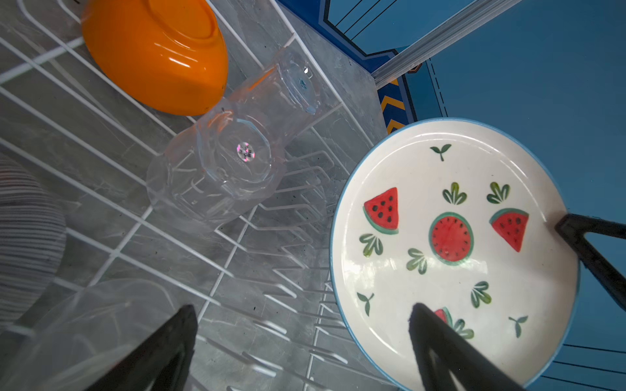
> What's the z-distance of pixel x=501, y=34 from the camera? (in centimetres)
About 54.7 centimetres.
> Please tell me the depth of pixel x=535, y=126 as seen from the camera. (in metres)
About 0.509 metres.
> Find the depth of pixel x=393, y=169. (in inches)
About 7.2 inches.
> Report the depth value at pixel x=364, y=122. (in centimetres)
About 57.4 centimetres.
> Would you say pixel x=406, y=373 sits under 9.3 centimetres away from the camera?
No.
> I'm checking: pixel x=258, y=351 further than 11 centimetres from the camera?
Yes.
